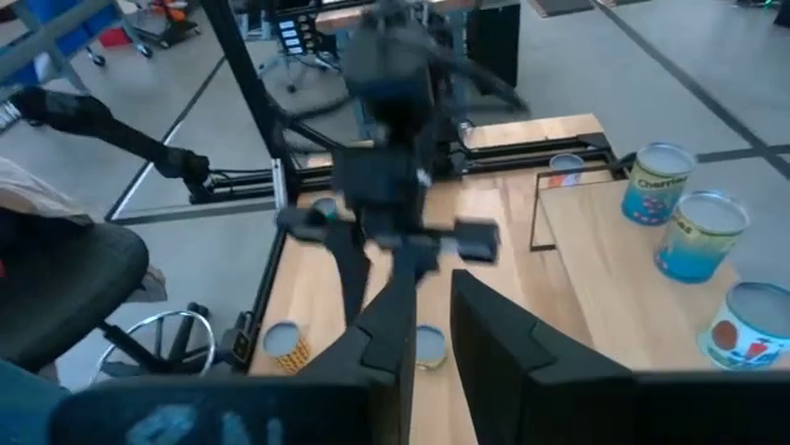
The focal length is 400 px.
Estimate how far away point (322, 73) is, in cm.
343.0
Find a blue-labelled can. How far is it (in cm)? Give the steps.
Pixel: (664, 162)
Opposite edges: (637, 221), (672, 145)
Apparent span = √((672 - 637)² + (221 - 145)²) = 84 px
Actual span ≈ 11.3 cm
Distance from the camera = focal length · actual span / apparent span = 400 · 11.3 / 84 = 53.8 cm
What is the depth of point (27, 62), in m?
3.170
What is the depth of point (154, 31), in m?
4.717
